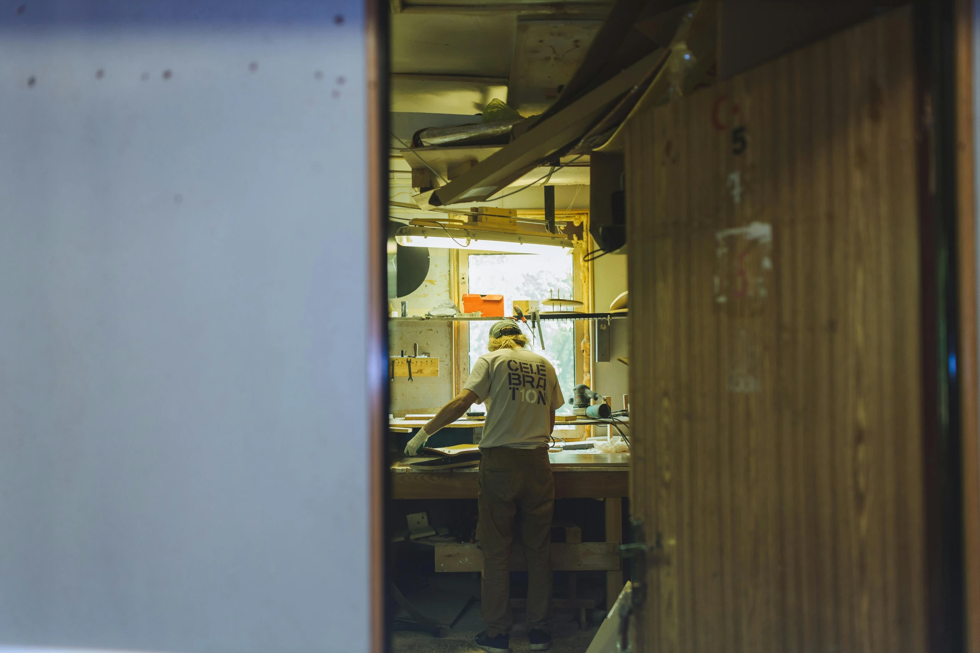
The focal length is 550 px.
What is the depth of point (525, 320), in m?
4.396
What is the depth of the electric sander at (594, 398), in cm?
412.5
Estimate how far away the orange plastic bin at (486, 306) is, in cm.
513.7
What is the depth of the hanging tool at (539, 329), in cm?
424.6
